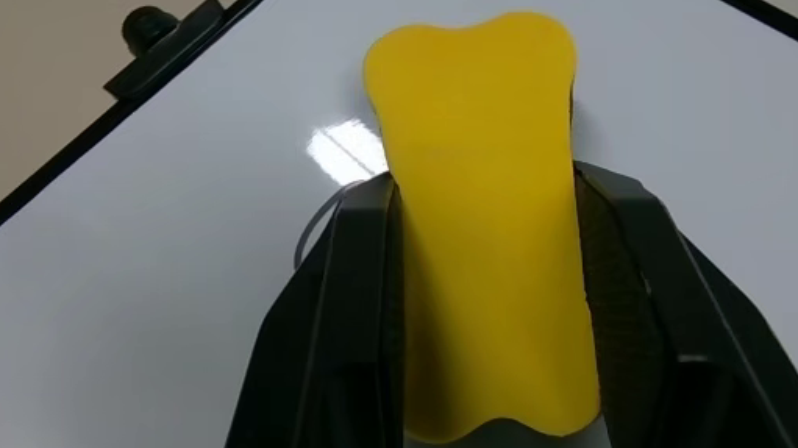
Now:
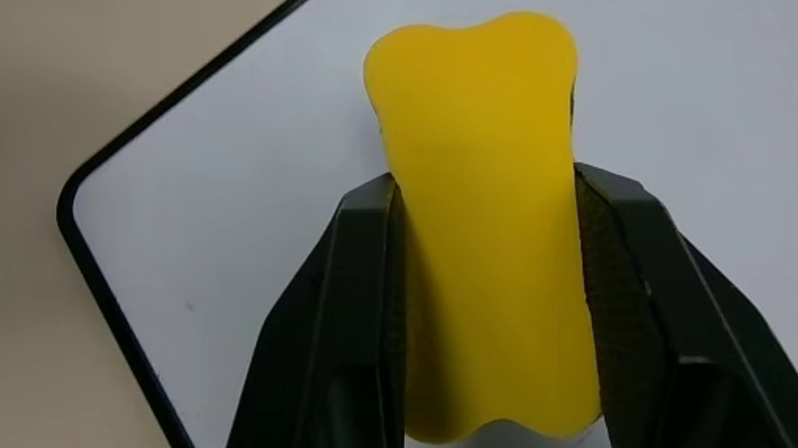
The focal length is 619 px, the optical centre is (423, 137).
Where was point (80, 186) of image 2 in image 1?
out of view
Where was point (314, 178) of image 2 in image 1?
[124, 369]
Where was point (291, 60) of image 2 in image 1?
[102, 198]
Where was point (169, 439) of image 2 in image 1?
out of view
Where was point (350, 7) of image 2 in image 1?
[180, 121]
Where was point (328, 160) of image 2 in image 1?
[144, 340]
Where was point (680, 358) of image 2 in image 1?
on the gripper
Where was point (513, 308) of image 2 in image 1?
moved
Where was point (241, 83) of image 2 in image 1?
[34, 235]
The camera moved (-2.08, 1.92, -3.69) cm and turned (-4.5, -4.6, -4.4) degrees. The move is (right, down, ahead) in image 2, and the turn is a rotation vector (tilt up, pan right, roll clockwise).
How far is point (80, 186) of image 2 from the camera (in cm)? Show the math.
In image 1: out of view, so can't triangulate
Estimated depth ≈ 16.8 cm
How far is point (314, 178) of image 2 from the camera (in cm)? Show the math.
In image 1: (124, 369)
Lens distortion: small
With the camera's turn undone = (124, 369) rotated by (4.5, 4.6, 4.4) degrees = (175, 288)
Shift in x = 175 - 314 = -139 px
Pixels from centre = 175 - 423 = -248 px
Depth = (focal length × move right - pixels from centre × move ahead) / shift = (619 × (-2.08) - (-248) × (-3.69)) / (-139) = (-1287.52 - 915.12) / (-139) = -2202.64 / (-139) = 15.8 cm
